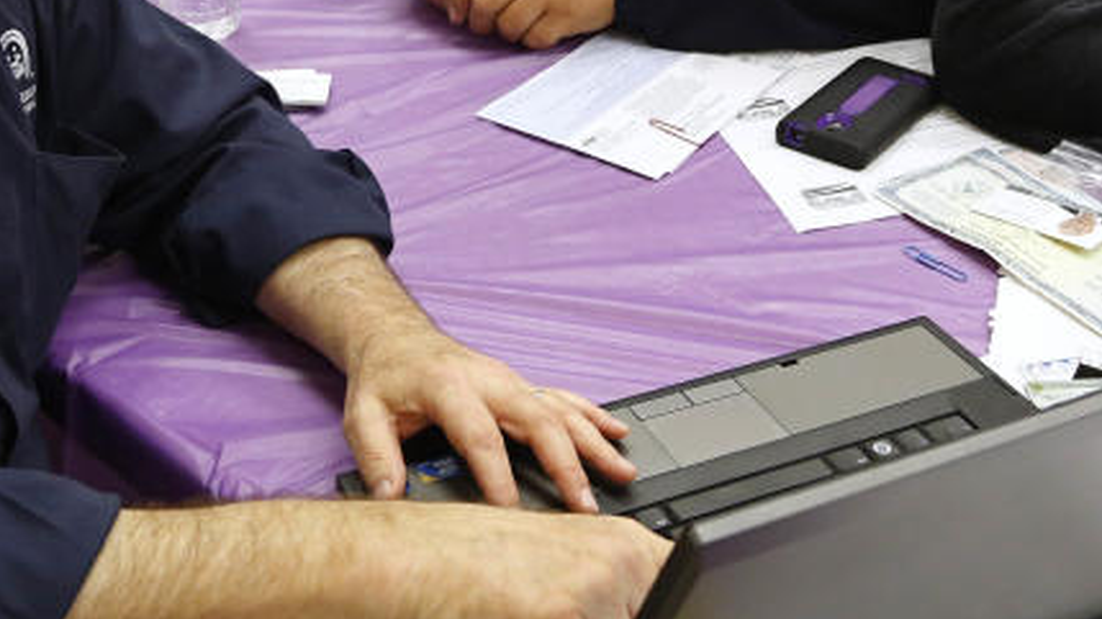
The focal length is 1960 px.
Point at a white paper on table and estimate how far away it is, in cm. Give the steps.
Pixel: (633, 101)
Endpoints: (481, 114), (764, 88)
Size in pixels = sqrt((764 - 481)**2 + (114 - 88)**2) = 284 px
Physical size ~ 23.9 cm
Distance from the camera = focal length * physical size / size in pixels = 1960 * 23.9 / 284 = 164.9 cm
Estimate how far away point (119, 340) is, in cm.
137.7
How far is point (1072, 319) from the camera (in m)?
1.36
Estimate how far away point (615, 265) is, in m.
1.43
